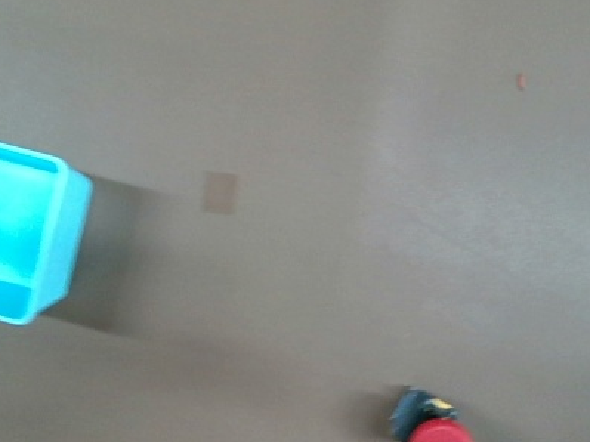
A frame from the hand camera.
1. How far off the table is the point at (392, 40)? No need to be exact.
Approx. 0 millimeters.
